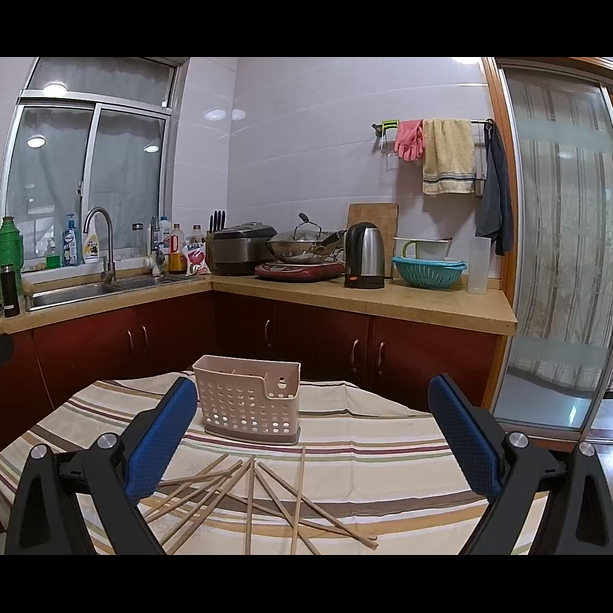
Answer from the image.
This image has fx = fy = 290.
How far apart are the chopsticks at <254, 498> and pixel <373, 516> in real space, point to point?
17.5 centimeters

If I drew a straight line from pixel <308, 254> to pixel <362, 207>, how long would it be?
40.2 centimeters

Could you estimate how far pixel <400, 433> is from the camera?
49.8 centimeters

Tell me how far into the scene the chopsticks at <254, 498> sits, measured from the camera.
35.1 centimeters

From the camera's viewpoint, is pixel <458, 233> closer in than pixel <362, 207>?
Yes

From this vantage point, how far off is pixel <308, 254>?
116.9 centimeters

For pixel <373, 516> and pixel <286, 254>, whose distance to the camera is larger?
Pixel <286, 254>

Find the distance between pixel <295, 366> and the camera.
50.0 centimeters

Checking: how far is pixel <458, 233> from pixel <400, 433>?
96.3 centimeters

